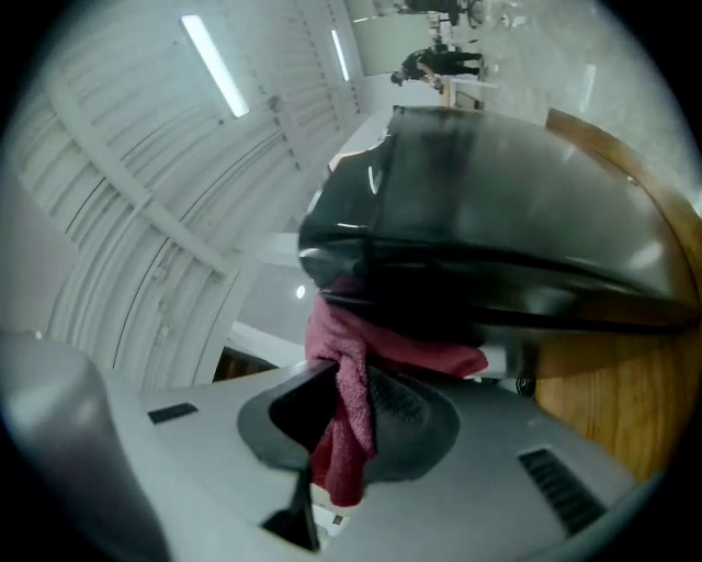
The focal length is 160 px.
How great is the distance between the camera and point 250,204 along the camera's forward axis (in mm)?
1725

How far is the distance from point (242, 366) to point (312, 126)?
12.732ft

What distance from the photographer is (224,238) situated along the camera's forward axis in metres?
1.497

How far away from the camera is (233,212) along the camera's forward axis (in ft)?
5.036

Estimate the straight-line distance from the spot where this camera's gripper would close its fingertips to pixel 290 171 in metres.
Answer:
2.826

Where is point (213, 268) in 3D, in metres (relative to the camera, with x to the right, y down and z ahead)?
(-1.328, -0.087, 1.349)

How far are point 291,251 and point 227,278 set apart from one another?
2.423 feet

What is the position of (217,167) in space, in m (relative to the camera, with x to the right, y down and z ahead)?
(-1.331, -1.113, 1.222)

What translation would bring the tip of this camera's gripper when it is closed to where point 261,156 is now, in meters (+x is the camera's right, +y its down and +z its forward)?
(-1.101, -1.583, 1.566)

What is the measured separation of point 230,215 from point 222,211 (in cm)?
11.7

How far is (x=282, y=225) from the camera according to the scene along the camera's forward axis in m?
1.936

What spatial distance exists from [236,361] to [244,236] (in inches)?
56.70

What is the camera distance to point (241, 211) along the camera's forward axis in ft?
5.360

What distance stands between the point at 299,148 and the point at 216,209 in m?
1.600

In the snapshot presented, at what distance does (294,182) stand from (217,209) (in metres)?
1.163

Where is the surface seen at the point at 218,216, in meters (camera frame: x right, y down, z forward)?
(-1.343, -0.624, 1.389)

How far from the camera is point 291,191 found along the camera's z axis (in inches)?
78.96

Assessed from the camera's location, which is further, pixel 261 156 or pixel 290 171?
pixel 290 171

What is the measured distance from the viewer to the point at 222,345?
52.61 inches

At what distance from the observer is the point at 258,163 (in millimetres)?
1661

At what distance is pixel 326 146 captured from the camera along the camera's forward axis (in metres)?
2.711
